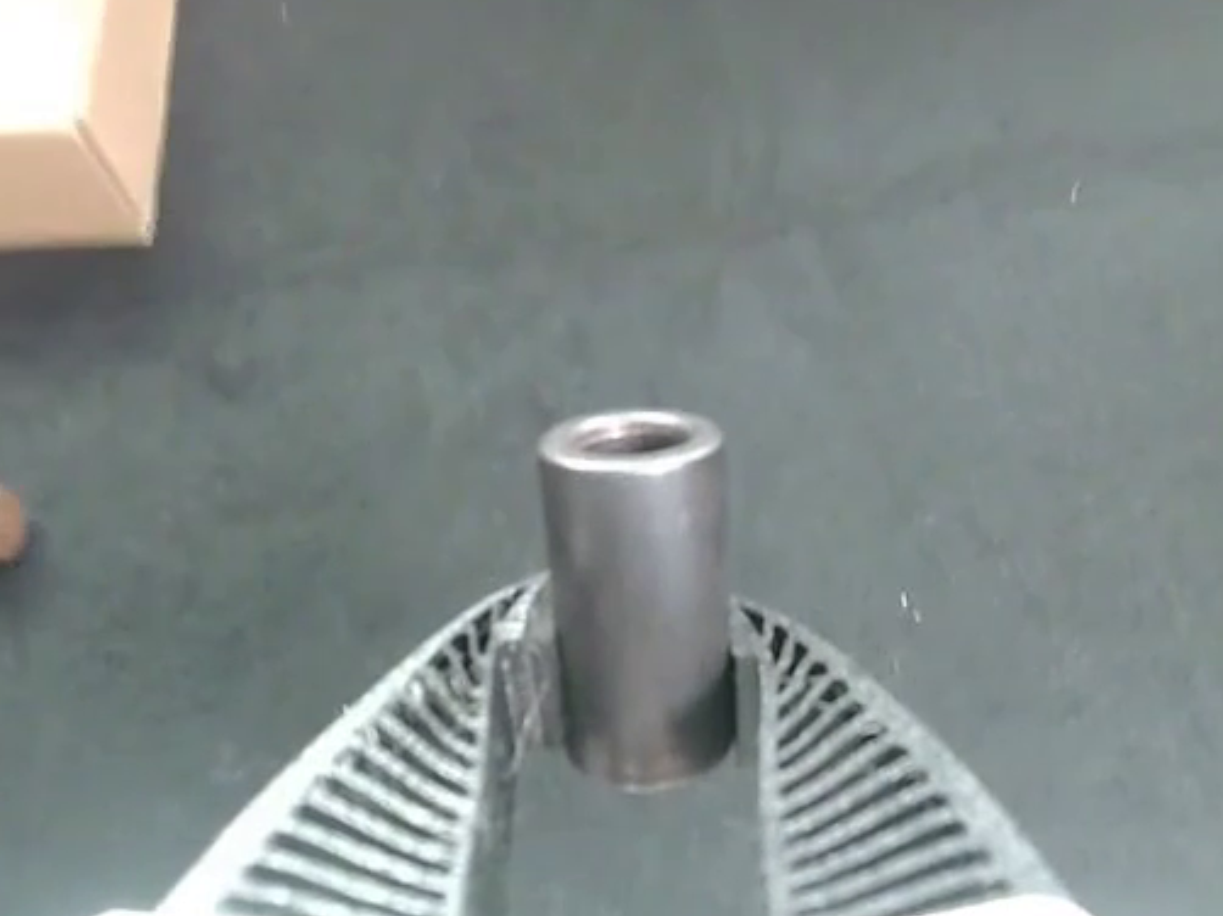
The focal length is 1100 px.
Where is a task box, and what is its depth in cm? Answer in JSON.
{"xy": [25, 62], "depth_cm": 29.2}
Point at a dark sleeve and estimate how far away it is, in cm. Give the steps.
Location: (632, 576)
Endpoints: (630, 410), (646, 787)
Size in the image = √((646 - 630)² + (787 - 410)²) = 377 px
Real size ≈ 4.0 cm
Distance = focal length · real size / size in the image = 1100 · 4.0 / 377 = 11.7 cm
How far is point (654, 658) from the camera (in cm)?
11.4
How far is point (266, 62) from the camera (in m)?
0.302
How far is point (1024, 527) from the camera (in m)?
0.254
